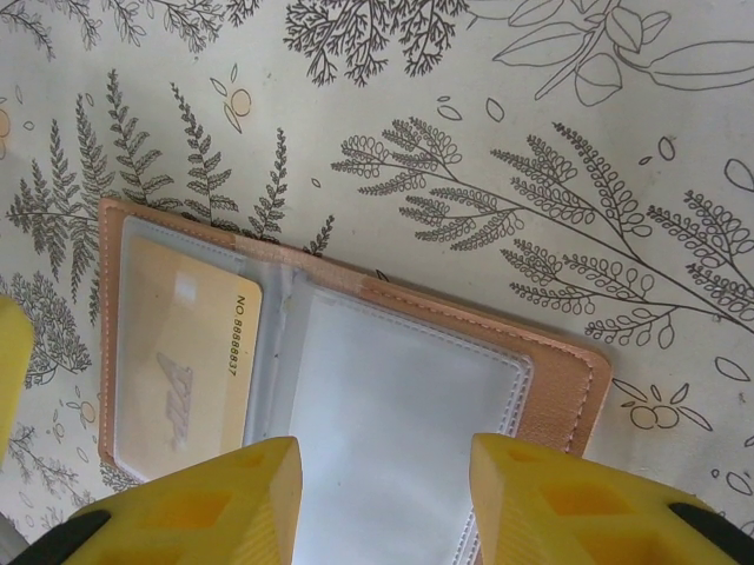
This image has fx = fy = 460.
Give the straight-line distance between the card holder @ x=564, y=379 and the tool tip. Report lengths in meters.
Approximately 0.043 m.
